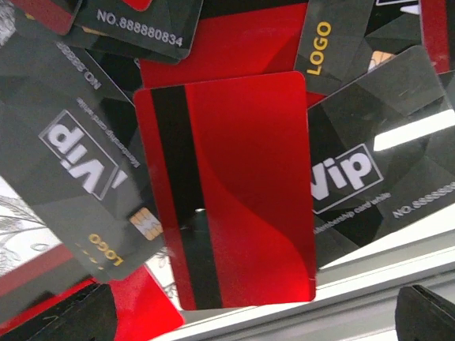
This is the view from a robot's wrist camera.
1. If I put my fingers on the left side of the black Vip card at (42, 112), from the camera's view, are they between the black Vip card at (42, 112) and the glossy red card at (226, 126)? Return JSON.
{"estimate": "no"}
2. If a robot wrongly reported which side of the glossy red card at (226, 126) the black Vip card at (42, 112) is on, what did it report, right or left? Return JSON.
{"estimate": "right"}
